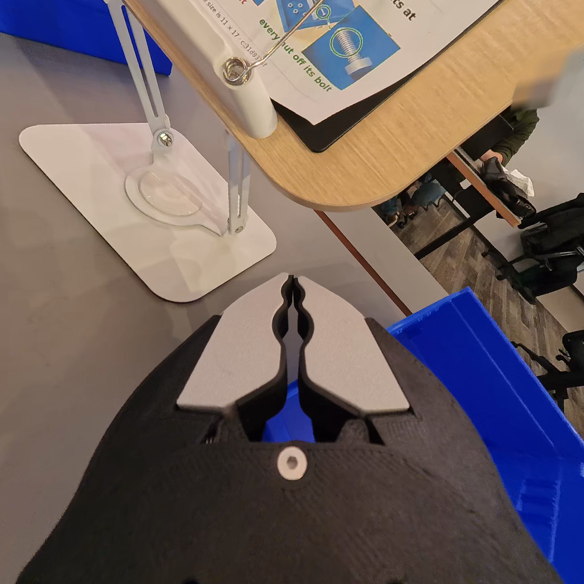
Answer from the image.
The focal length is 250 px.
Which sits closer to the camera, the surface at (498, 233) or the surface at (461, 23), in this frame?
(A) the surface at (498, 233) (B) the surface at (461, 23)
-> B
How far away from the viewer does the surface at (99, 287) sit?
(A) 27.7 inches (B) 4.1 inches (C) 7.8 inches (D) 14.7 inches
-> C
Compared with the surface at (499, 98), is the surface at (263, 266) farther from the camera?
(A) No (B) Yes
-> B
Please compare the surface at (330, 364) and the surface at (189, 174) and say which is nearer to the camera.
(A) the surface at (330, 364) (B) the surface at (189, 174)
-> A
What's the as-the-crow-flies distance from the surface at (499, 98) to the surface at (99, 287)?
(A) 10.9 inches (B) 4.5 inches (C) 7.0 inches
-> A
